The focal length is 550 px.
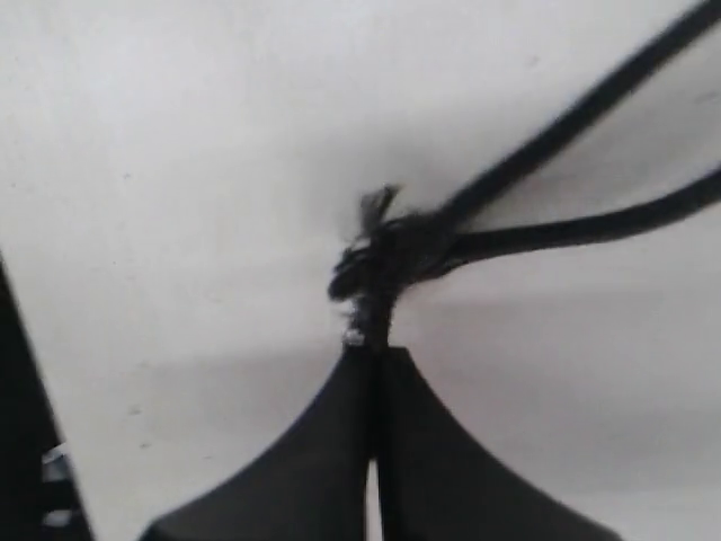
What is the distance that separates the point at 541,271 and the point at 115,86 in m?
0.119

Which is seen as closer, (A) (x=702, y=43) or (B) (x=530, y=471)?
(A) (x=702, y=43)

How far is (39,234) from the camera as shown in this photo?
0.164 m

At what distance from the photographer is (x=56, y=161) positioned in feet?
0.509

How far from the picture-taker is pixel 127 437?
18.1 cm

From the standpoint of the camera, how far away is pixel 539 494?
0.066m

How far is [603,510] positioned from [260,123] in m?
0.144

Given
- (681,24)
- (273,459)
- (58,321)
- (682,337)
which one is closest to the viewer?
(273,459)

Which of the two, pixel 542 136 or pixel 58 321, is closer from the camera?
pixel 542 136

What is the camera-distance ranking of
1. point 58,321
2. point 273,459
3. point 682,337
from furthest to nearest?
point 58,321 → point 682,337 → point 273,459

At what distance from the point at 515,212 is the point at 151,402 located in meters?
0.125

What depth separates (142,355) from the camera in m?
0.171

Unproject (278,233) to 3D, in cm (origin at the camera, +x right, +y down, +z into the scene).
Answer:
(-2.2, -0.4, 15.1)

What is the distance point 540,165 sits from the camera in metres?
0.131

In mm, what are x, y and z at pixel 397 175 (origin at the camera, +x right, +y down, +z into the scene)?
(10, -19, 139)

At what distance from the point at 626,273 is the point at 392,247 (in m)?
0.058

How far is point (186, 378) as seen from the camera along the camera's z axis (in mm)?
171

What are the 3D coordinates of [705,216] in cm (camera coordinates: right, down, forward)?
(8.0, -0.8, 12.9)

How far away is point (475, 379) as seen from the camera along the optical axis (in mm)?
154

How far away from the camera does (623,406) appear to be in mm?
150

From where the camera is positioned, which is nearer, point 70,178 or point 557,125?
point 557,125

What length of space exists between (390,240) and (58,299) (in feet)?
0.343

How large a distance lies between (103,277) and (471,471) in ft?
0.431
